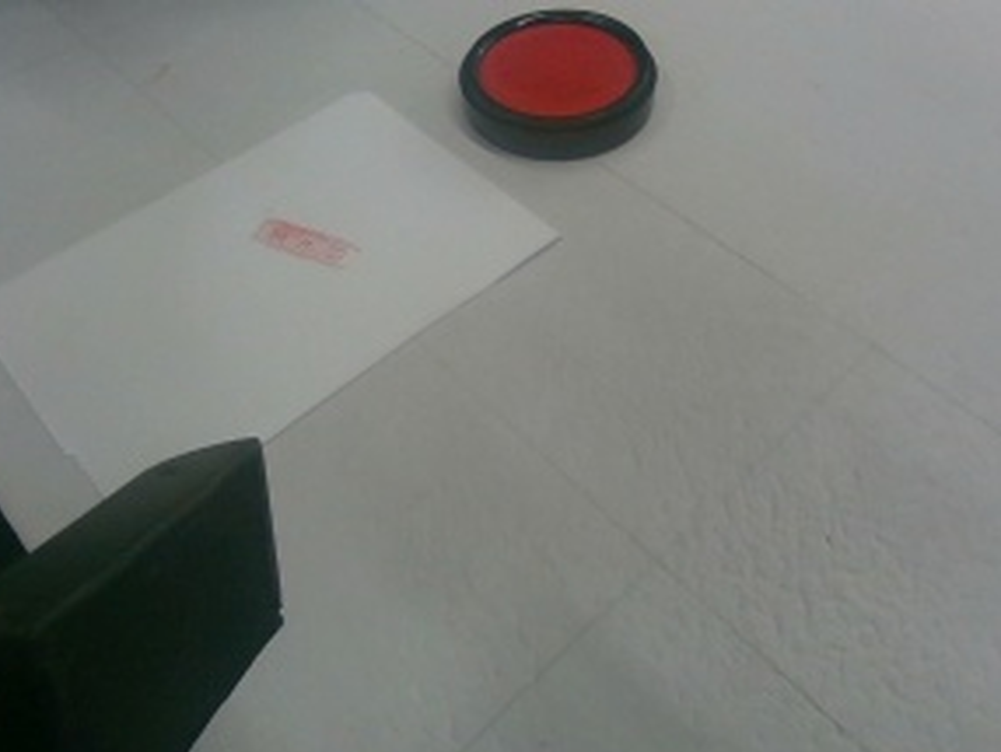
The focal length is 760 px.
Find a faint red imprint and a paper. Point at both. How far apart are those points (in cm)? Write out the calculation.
Faint red imprint: pixel (288, 236), depth ≈ 24.0 cm
Paper: pixel (208, 316), depth ≈ 22.4 cm
Gap in the image plane ≈ 3.3 cm
Depth gap = 24.0 - 22.4 = 1.6 cm
Straight-line distance = sqrt(gap in the image plane^2 + depth gap^2) = sqrt(3.3^2 + 1.6^2) = 3.7 cm
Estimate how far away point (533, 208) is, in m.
0.246
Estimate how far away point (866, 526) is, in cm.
18.9
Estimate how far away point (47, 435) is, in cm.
20.3
